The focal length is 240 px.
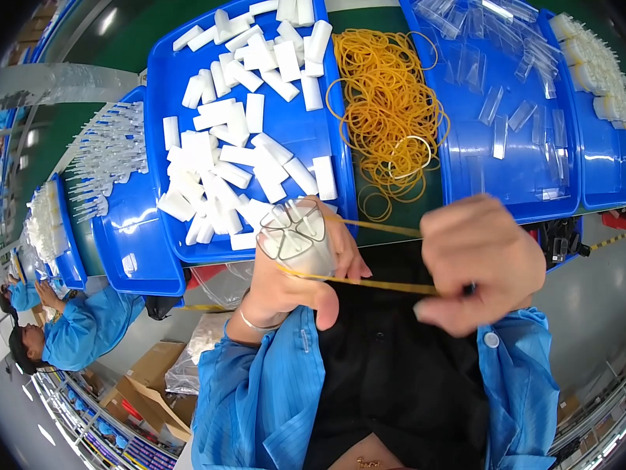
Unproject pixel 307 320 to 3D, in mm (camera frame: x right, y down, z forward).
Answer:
(-5, 81, 218)

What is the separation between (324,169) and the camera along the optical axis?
0.779 ft

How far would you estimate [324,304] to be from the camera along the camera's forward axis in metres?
0.134

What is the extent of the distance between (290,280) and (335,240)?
42 millimetres

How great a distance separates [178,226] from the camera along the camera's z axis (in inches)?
11.40

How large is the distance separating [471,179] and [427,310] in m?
0.192

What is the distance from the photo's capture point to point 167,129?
248 mm

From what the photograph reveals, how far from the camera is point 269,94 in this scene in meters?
0.233

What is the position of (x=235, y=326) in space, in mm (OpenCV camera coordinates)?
(-108, 127, 304)

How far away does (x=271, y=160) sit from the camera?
0.239 m

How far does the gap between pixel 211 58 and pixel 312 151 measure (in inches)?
7.49

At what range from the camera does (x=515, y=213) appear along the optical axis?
0.215m

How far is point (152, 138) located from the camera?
24.6 centimetres

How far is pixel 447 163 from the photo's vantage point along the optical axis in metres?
0.211

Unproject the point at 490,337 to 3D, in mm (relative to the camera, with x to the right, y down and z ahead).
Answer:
(187, 107, 185)

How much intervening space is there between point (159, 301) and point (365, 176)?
79.5cm
